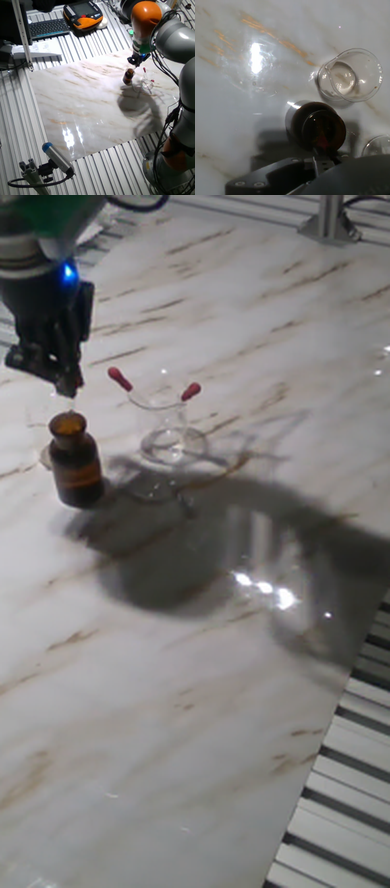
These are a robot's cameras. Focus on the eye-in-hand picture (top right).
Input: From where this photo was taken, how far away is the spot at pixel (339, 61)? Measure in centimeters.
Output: 33.9 cm
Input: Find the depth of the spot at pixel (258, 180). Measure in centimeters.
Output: 11.2 cm
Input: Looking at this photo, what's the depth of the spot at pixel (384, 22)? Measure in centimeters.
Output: 34.7 cm
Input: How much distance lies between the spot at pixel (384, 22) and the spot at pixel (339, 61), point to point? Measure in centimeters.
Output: 8.5 cm
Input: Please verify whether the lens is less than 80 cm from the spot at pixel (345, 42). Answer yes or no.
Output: Yes
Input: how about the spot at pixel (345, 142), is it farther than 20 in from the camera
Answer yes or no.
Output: No
